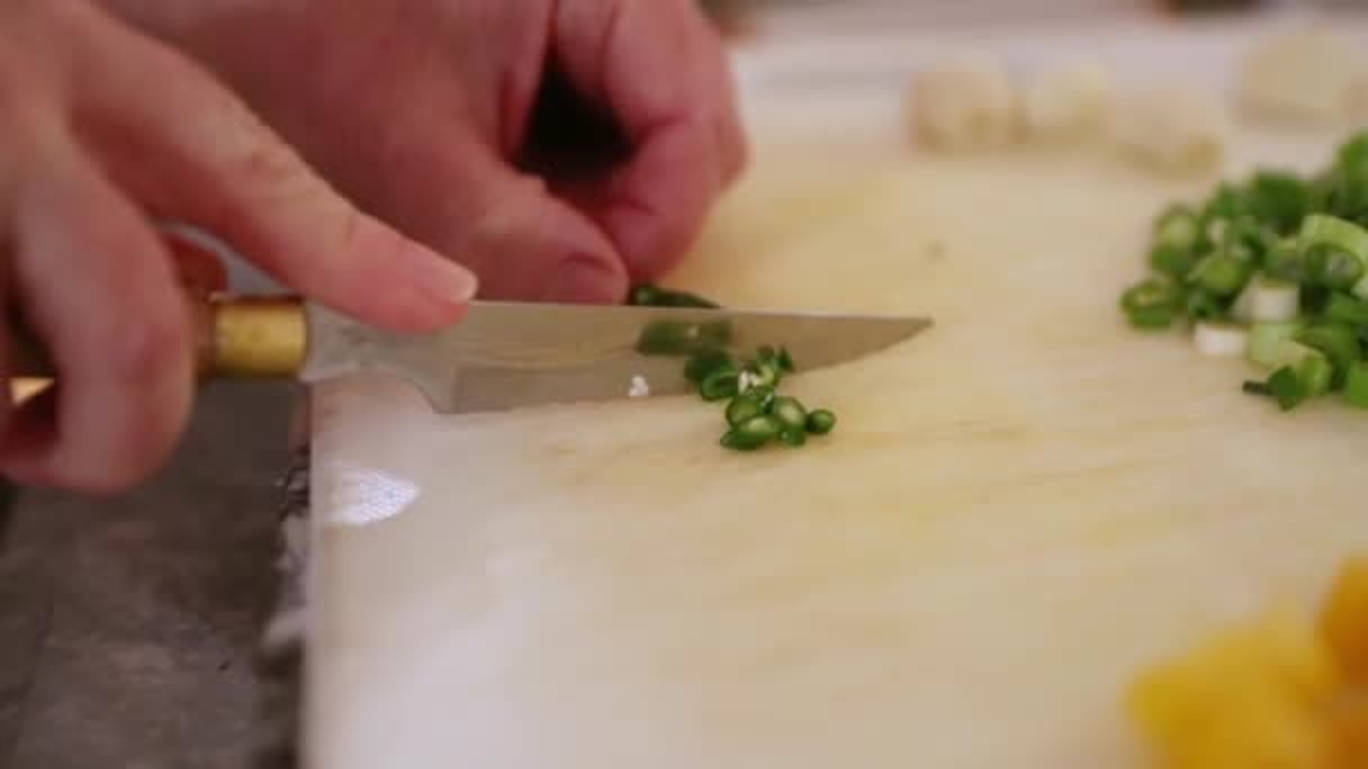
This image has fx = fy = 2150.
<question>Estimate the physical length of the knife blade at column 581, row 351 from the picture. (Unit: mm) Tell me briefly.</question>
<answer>About 110 millimeters.</answer>
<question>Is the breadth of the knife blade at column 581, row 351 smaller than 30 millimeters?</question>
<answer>Yes</answer>
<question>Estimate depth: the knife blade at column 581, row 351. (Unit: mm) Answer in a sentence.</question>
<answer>Its depth is about 382 millimeters.</answer>
